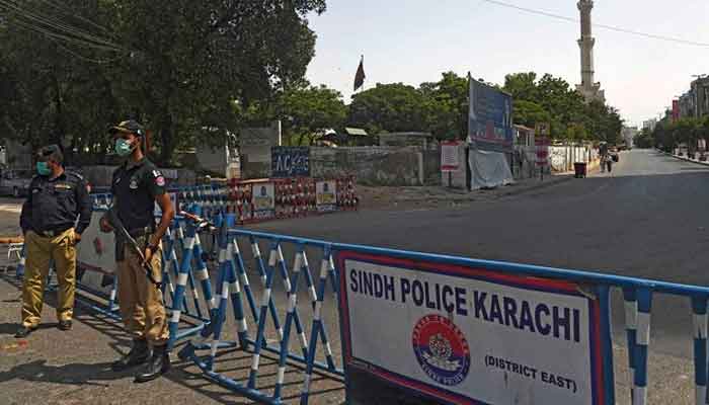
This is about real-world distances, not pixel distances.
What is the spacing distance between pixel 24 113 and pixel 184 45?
19.5 meters

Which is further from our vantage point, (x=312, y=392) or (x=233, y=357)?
(x=233, y=357)

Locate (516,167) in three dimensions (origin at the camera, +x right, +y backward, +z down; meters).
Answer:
(9.96, -39.28, -2.15)

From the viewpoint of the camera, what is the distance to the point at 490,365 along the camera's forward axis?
319 centimetres

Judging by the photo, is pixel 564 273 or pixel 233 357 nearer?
pixel 564 273

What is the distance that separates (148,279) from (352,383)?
1981 mm

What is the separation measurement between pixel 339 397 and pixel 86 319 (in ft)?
12.4

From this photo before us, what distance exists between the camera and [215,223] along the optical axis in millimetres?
5617

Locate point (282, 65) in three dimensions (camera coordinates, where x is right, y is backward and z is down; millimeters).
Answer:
(-3046, -26797, -5772)

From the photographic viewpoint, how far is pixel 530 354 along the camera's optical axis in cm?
300

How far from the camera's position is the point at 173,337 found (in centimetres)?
538

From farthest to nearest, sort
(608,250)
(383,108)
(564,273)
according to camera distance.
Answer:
(383,108), (608,250), (564,273)

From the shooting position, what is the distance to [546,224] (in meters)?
15.2

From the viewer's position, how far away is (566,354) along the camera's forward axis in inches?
112

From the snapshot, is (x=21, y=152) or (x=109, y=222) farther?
(x=21, y=152)

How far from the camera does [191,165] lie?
4450 centimetres

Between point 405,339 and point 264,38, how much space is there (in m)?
23.4

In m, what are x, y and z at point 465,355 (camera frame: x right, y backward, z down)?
(0.58, -3.31, 0.80)

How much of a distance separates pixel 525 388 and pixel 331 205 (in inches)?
709

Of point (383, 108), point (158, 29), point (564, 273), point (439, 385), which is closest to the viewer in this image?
point (564, 273)

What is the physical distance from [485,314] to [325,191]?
1761 centimetres

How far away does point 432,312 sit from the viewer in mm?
3434

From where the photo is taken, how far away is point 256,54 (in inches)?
1001
